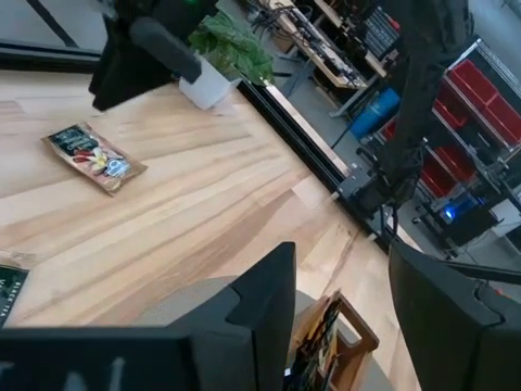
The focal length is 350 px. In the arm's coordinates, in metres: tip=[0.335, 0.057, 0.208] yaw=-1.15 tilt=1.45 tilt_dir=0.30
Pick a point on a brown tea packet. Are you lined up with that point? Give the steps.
Brown tea packet: pixel (84, 148)
Going straight down, the gripper lands: below the picture
Offset right in the picture ≈ -0.130 m
Offset up in the picture ≈ 0.226 m
Picture right, in the arm's axes = (cos(yaw), sin(yaw)) = (cos(-1.15), sin(-1.15)) = (0.408, -0.913)
Picture up, in the arm's axes = (-sin(yaw), cos(yaw)) = (0.913, 0.408)
Move = offset right × picture right + offset up × picture up = -0.130 × (0.408, -0.913) + 0.226 × (0.913, 0.408) = (0.153, 0.211) m
New position = tip + move = (0.335, 0.057) + (0.153, 0.211) = (0.488, 0.268) m
Distance to move = √(0.153² + 0.211²) = 0.261 m
Lined up (within 0.02 m)? 0.261 ≥ 0.02, so no
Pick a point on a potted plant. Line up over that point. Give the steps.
Potted plant: pixel (233, 58)
Going straight down, the gripper lands: below the picture
Offset right in the picture ≈ -0.087 m
Offset up in the picture ≈ 0.433 m
Picture right, in the arm's axes = (cos(yaw), sin(yaw)) = (cos(-1.15), sin(-1.15)) = (0.408, -0.913)
Picture up, in the arm's axes = (-sin(yaw), cos(yaw)) = (0.913, 0.408)
Move = offset right × picture right + offset up × picture up = -0.087 × (0.408, -0.913) + 0.433 × (0.913, 0.408) = (0.360, 0.256) m
New position = tip + move = (0.335, 0.057) + (0.360, 0.256) = (0.695, 0.313) m
Distance to move = √(0.360² + 0.256²) = 0.442 m
Already lined up (within 0.02 m)? 0.442 ≥ 0.02, so no
